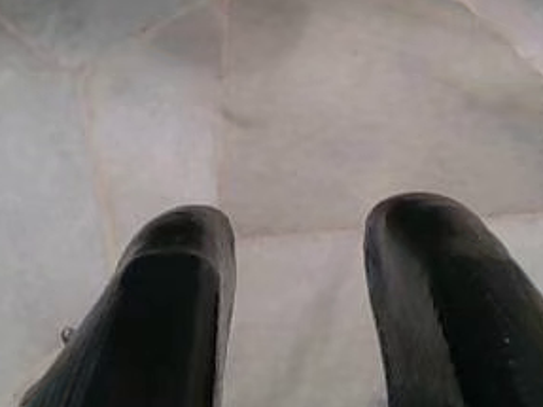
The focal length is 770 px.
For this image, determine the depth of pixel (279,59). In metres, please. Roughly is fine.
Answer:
~0.67 m.
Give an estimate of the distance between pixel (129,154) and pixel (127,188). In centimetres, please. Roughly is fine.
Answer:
~3 cm.
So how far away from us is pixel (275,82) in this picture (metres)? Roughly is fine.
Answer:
~0.67 m.
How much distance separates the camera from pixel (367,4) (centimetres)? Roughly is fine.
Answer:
~68 cm.
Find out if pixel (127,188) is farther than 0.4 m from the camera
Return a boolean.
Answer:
True
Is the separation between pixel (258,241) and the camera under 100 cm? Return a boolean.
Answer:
True
